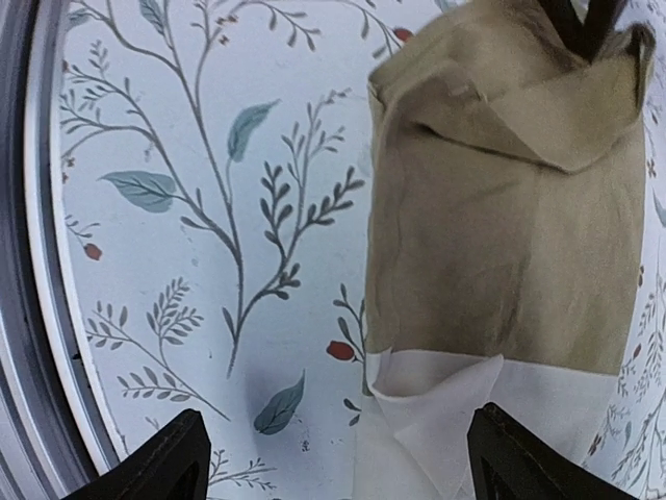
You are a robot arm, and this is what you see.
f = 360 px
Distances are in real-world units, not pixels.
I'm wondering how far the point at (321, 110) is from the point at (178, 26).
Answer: Somewhere around 0.073 m.
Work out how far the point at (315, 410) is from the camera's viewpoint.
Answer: Approximately 0.129 m.
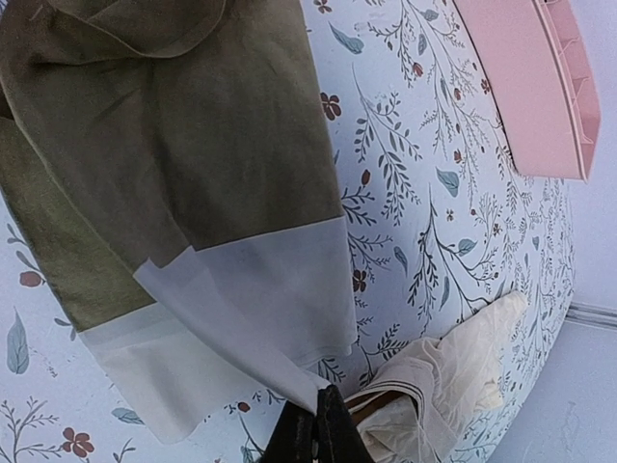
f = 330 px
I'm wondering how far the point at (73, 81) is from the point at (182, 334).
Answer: Somewhere around 0.121 m.
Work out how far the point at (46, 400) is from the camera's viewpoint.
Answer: Approximately 0.105 m.
